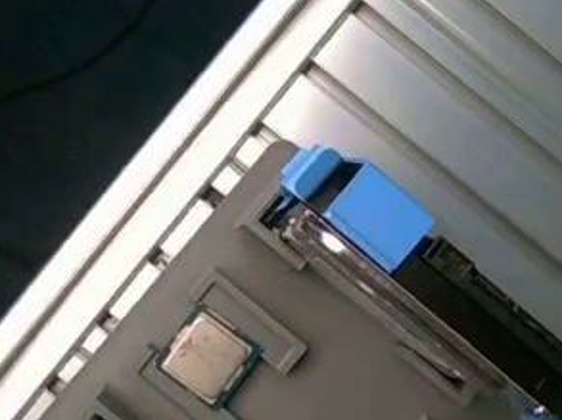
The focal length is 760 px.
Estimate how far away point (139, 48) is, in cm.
118.6
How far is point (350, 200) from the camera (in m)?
0.215
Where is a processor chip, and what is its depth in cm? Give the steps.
Position in the image: (210, 357)
Edges: (177, 334), (238, 380)
Size in the image = √((238 − 177)² + (380 − 334)²) = 76 px
Actual size ≈ 3.5 cm
Distance from the camera = focal length × actual size / size in the image = 760 × 3.5 / 76 = 35.0 cm
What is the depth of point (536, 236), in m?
0.376
